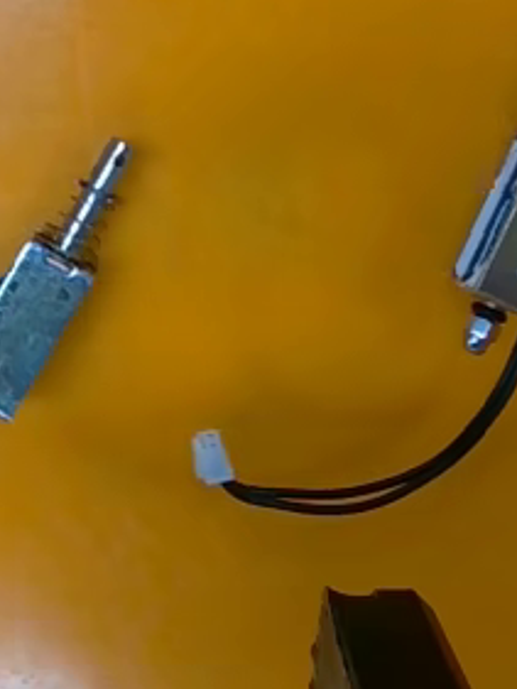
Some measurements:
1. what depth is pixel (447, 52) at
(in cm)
17.0 centimetres.
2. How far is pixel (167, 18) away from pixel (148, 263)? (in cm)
4.4 centimetres.
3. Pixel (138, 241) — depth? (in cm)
17.5 centimetres.
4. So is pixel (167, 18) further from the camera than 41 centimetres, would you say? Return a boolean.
False
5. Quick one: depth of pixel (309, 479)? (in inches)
7.5 inches.
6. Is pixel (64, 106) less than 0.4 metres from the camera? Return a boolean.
True
